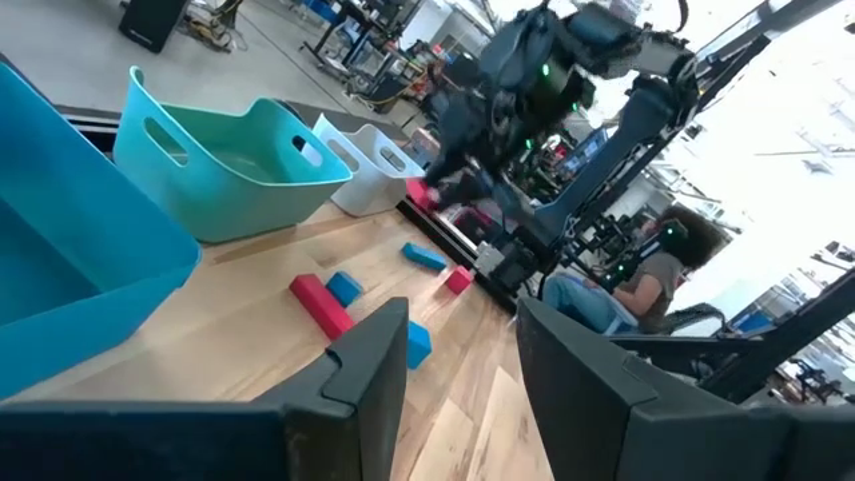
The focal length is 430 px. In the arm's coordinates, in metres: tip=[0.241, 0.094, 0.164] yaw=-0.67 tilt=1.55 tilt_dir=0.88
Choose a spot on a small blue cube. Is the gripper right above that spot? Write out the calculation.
Small blue cube: at (420, 348)
Where the gripper would land: below the picture
Gap right in the picture ≈ 0.095 m
Gap up in the picture ≈ 0.247 m
Picture right, in the arm's axes = (cos(yaw), sin(yaw)) = (cos(-0.67), sin(-0.67)) = (0.784, -0.621)
Picture up, in the arm's axes = (-sin(yaw), cos(yaw)) = (0.621, 0.784)
Move = gap right · picture right + gap up · picture up = 0.095 · (0.784, -0.621) + 0.247 · (0.621, 0.784) = (0.228, 0.135) m
Goal = tip + move = (0.241, 0.094) + (0.228, 0.135) = (0.469, 0.229) m
Distance to move = √(0.228² + 0.135²) = 0.265 m
Lined up (within 0.02 m)? 0.265 ≥ 0.02, so no
